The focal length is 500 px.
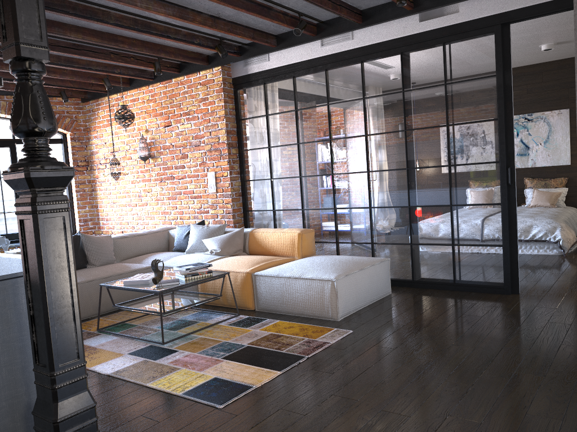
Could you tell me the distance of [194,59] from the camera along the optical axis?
5.81 metres

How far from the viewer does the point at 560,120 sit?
306 inches

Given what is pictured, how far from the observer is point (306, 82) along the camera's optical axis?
551 cm

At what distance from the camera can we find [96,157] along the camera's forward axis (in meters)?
7.65

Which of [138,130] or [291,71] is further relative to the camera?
[138,130]

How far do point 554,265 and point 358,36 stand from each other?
332 cm

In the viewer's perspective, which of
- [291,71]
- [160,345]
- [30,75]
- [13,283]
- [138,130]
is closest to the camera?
[30,75]

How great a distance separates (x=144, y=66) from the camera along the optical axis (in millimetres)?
5870

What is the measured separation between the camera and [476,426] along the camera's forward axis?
7.33ft

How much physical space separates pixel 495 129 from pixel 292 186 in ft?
7.45

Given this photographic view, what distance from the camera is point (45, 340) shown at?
6.34 ft

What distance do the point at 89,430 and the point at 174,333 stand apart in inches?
76.0

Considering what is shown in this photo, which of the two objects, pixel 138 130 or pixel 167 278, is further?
pixel 138 130

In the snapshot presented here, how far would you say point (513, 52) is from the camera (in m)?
6.99

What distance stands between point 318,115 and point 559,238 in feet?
11.0

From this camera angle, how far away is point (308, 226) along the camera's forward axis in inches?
224

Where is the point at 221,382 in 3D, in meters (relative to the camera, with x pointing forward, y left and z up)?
(2.92, 0.39, -0.95)

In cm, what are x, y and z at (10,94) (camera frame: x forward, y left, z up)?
(711, 395, 178)

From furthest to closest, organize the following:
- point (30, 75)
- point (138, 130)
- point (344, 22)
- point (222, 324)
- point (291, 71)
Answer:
point (138, 130)
point (291, 71)
point (344, 22)
point (222, 324)
point (30, 75)

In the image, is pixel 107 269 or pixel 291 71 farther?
pixel 291 71

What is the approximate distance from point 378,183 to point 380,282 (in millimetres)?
1093

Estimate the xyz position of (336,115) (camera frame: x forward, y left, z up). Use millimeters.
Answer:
(5326, -513, 1113)

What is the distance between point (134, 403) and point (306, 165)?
347 centimetres
